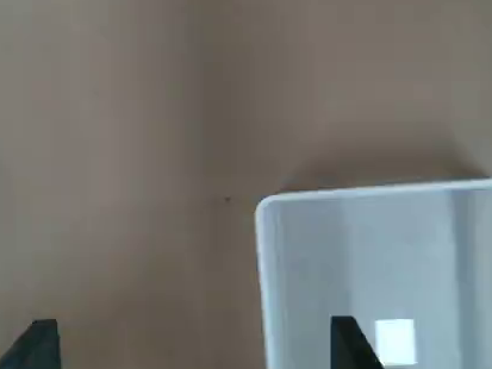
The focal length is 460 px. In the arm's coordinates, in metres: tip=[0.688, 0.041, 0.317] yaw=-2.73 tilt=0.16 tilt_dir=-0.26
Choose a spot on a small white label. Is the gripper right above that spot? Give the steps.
Small white label: at (396, 335)
Spot straight below the gripper: (255, 208)
Offset right in the image ~ 0.136 m
Offset up in the image ~ -0.124 m
Image right, in the arm's axes = (cos(yaw), sin(yaw)) = (cos(-2.73), sin(-2.73)) = (-0.916, -0.400)
Image up, in the arm's axes = (-sin(yaw), cos(yaw)) = (0.400, -0.916)
Move = offset right * image right + offset up * image up = 0.136 * (-0.916, -0.400) + (-0.124) * (0.400, -0.916) = (-0.174, 0.059) m
Target = tip + move = (0.688, 0.041) + (-0.174, 0.059) = (0.514, 0.100) m
Distance to move = sqrt((-0.174)**2 + 0.059**2) = 0.184 m
Lined up (within 0.02 m)? 0.184 >= 0.02, so no
